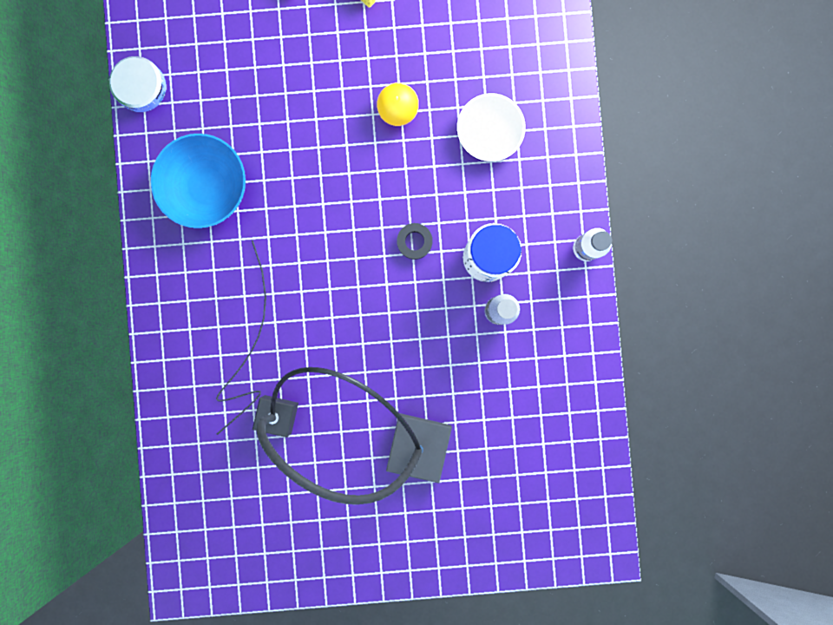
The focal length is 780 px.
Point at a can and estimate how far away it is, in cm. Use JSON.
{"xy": [137, 84], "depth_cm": 127.8}
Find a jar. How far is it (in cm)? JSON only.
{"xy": [492, 253], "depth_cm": 116.3}
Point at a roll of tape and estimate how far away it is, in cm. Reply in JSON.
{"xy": [423, 233], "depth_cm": 129.0}
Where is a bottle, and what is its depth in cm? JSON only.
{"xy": [593, 245], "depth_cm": 120.1}
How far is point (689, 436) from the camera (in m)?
2.044
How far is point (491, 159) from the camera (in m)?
1.279
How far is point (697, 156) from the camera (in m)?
2.056
